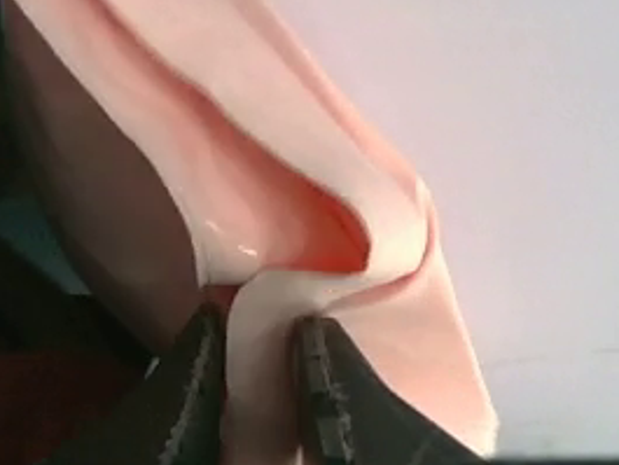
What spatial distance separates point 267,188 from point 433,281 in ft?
0.115

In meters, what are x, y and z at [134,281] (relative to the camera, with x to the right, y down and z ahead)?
(-0.031, 0.009, 0.162)

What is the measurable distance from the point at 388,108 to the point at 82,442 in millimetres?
127

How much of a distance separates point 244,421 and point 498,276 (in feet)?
0.349

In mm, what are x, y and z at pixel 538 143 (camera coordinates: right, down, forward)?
(48, -19, 196)

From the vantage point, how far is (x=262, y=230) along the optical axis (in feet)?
0.475

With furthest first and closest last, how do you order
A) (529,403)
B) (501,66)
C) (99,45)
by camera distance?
(529,403), (501,66), (99,45)

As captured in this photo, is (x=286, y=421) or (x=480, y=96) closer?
(x=286, y=421)

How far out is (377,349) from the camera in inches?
6.11

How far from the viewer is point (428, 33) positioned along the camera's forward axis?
0.185 meters

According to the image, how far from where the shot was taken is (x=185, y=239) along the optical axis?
0.151 metres

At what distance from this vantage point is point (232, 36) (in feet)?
0.488

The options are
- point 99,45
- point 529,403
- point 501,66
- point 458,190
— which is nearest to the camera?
point 99,45

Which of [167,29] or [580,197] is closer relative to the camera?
[167,29]

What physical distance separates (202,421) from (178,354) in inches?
1.03

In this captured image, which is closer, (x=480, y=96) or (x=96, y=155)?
(x=96, y=155)

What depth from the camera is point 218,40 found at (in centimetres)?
14.6

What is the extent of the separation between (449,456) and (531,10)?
11.1cm

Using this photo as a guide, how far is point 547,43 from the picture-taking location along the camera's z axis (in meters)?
0.178

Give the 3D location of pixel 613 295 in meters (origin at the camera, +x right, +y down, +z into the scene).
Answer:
(0.073, 0.015, 0.221)

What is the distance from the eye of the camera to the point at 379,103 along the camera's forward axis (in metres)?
0.201

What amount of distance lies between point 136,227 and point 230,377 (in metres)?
0.033

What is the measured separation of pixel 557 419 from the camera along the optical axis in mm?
265
